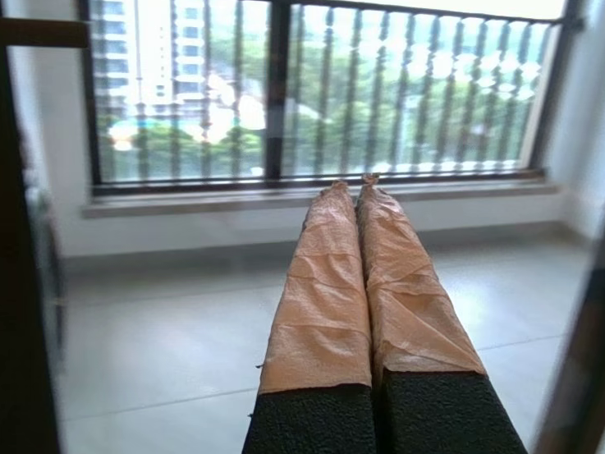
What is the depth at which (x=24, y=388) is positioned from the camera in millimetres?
562

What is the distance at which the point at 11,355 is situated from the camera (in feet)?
1.77

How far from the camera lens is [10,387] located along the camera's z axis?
553mm

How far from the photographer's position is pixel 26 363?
0.55m

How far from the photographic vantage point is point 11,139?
0.47 meters

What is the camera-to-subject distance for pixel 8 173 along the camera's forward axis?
48.0 cm

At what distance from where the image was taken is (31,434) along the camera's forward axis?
0.59 m
